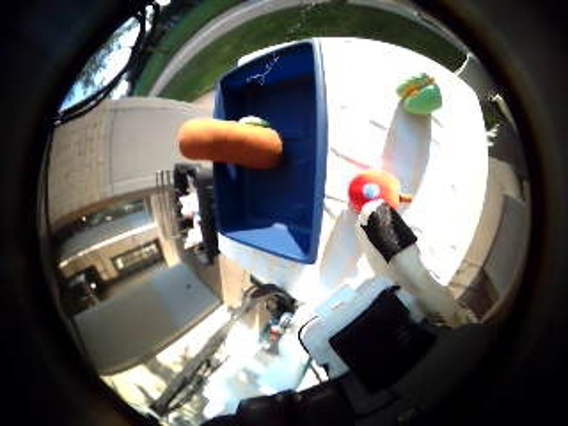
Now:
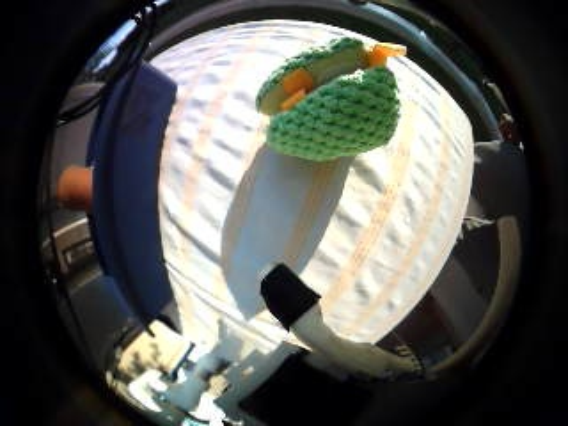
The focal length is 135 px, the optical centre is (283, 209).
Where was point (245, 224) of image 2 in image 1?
[394, 147]
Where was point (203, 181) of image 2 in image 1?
[365, 127]
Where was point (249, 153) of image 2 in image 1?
[389, 113]
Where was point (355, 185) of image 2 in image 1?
[434, 128]
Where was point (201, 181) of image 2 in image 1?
[364, 127]
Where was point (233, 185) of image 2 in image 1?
[385, 128]
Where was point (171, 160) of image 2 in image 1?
[334, 118]
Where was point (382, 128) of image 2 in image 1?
[438, 103]
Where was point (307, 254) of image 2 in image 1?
[425, 162]
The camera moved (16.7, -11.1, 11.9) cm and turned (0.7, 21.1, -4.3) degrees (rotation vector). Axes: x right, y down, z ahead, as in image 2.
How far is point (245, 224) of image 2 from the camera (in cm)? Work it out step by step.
Same point in image 1: (394, 147)
Lens distortion: too large to triangulate
Depth ≈ 13.0 cm
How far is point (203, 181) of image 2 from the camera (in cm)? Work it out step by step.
Same point in image 1: (365, 127)
Lens distortion: too large to triangulate
Depth ≈ 12.9 cm
